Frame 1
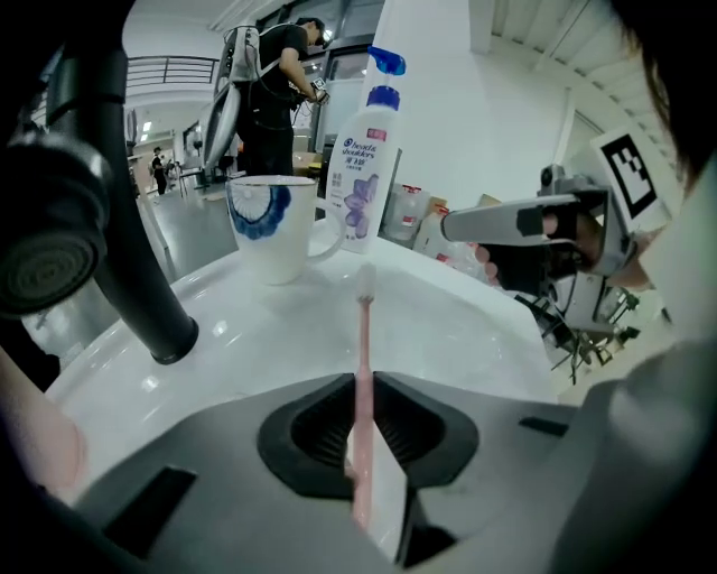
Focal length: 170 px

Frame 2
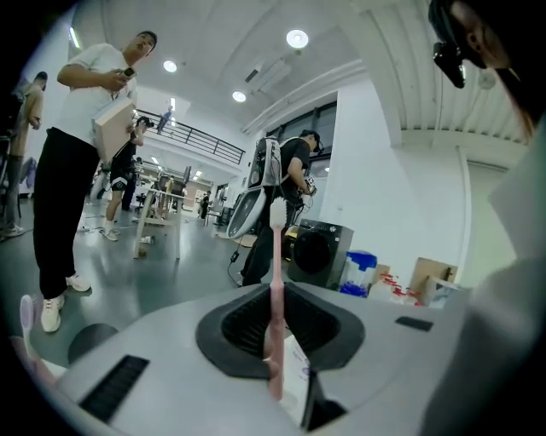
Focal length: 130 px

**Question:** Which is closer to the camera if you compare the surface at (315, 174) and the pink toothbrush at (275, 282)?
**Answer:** the pink toothbrush at (275, 282)

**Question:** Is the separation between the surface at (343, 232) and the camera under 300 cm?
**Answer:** yes

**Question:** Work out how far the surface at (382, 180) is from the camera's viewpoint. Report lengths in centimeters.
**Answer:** 162.6 cm

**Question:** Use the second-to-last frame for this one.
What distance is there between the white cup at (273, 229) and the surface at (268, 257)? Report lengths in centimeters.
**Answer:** 2.7 cm

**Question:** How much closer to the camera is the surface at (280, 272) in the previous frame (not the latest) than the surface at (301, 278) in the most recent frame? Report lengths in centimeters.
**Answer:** 135.4 cm

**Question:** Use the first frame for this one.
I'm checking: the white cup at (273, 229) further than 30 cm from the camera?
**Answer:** no

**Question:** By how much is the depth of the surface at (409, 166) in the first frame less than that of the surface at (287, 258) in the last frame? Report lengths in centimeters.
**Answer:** 72.1 cm

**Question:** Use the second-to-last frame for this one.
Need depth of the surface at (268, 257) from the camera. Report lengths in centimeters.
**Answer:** 13.0 cm

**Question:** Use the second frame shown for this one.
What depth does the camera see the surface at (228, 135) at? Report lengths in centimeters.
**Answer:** 508.5 cm

